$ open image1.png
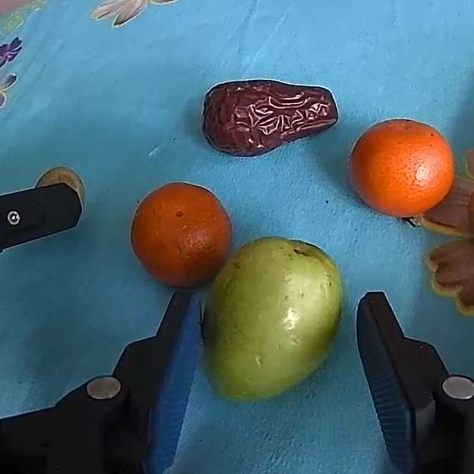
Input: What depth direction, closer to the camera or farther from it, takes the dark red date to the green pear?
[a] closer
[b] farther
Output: a
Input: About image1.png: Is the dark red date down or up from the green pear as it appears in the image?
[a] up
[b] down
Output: a
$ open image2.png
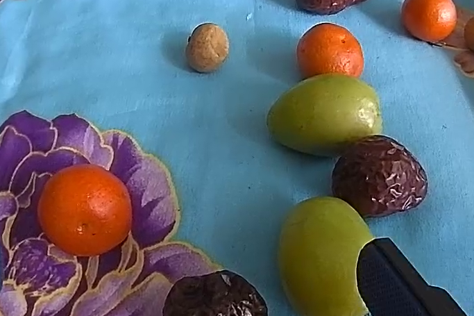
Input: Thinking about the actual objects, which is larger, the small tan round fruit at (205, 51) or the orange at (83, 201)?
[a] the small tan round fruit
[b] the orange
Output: b
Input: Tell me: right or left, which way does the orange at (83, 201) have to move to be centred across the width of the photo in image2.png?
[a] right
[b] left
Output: a
